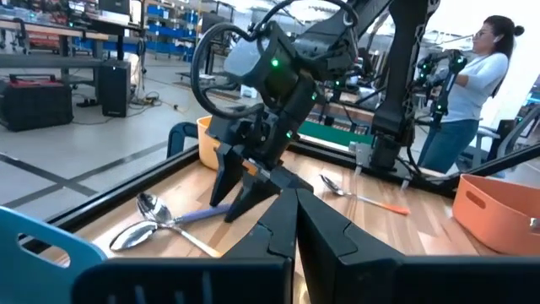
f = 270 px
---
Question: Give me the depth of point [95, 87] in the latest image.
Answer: Roughly 3.50m.

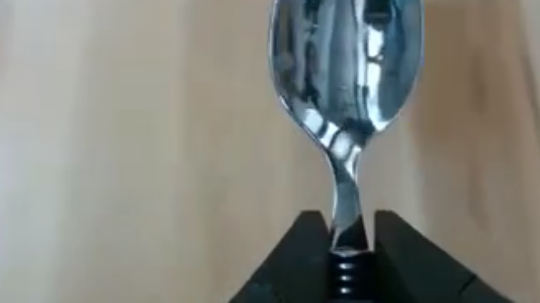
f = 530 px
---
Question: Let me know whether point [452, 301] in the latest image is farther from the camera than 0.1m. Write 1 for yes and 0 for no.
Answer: 0

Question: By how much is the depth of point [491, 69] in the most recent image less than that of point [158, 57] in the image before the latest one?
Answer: 5.27m.

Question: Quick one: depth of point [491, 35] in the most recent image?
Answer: Roughly 0.19m.

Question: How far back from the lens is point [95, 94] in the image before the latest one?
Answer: Roughly 3.35m.

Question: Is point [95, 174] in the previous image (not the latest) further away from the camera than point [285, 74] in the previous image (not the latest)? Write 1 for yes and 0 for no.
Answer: 1

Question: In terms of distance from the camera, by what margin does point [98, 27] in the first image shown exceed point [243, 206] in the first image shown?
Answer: Roughly 3.05m.

